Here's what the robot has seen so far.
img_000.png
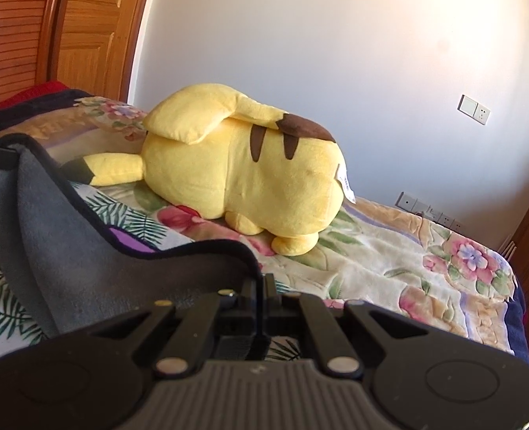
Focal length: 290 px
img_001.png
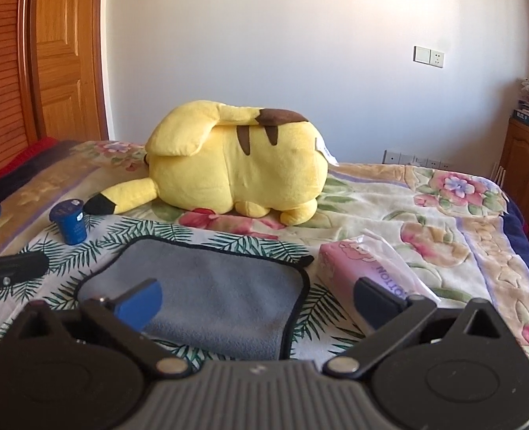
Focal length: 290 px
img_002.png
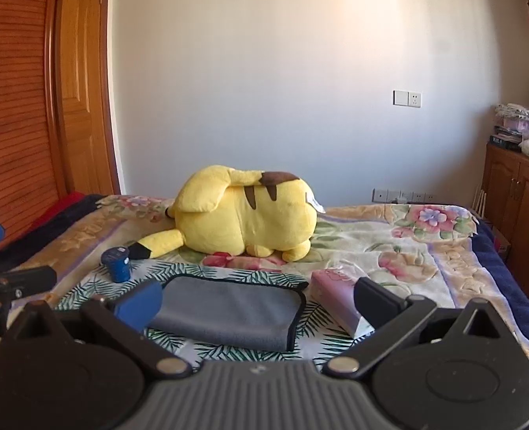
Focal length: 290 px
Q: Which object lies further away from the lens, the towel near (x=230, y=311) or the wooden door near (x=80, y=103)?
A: The wooden door
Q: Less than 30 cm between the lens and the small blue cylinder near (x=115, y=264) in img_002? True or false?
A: False
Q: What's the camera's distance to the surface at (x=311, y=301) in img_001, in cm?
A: 38.0 cm
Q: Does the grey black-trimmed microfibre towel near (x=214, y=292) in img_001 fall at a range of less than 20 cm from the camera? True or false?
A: False
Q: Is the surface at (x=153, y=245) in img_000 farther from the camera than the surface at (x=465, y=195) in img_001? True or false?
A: False
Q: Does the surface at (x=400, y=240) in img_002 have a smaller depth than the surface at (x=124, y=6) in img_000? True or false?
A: True
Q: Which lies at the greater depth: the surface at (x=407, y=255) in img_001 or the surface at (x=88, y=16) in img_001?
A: The surface at (x=88, y=16) in img_001
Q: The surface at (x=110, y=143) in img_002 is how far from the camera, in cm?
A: 179.1 cm
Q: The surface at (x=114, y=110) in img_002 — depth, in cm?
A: 176.8 cm
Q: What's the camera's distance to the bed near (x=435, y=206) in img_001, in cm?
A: 65.3 cm
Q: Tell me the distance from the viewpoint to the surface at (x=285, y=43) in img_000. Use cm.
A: 126.2 cm
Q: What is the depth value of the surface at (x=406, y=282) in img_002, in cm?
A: 61.7 cm
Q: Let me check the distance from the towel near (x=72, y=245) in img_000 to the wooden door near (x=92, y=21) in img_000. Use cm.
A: 156.0 cm
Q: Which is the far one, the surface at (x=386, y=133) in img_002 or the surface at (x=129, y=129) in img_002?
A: The surface at (x=129, y=129) in img_002
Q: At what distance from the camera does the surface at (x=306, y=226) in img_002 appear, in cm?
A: 71.7 cm
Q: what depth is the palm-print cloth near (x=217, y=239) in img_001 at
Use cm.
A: 49.1 cm
